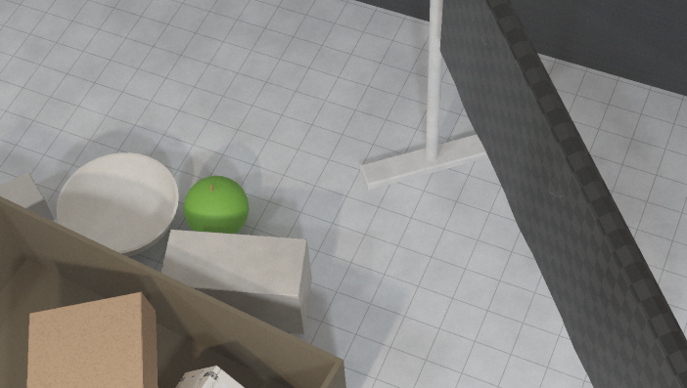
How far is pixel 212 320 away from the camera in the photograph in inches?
44.70

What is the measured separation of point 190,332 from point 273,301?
0.327 ft

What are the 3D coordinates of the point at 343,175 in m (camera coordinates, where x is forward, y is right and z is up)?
(1.324, 0.001, 0.021)

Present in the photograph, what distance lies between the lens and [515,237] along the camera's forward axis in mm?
1268

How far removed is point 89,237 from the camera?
4.196 ft

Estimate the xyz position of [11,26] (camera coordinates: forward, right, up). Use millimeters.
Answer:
(1472, -416, 210)

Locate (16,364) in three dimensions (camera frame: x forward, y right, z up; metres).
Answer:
(1.204, -0.336, -0.175)

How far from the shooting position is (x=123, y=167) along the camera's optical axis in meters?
1.304

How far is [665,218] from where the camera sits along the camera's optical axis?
127.4 cm

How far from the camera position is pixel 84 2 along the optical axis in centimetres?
149.1

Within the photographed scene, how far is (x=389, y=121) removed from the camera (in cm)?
136.4

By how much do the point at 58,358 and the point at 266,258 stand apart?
0.226 metres

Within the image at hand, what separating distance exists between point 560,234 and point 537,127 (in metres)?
0.083

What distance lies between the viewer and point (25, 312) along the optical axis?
123.8 centimetres

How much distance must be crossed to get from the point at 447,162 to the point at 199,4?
0.398 meters

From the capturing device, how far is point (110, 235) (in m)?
1.287
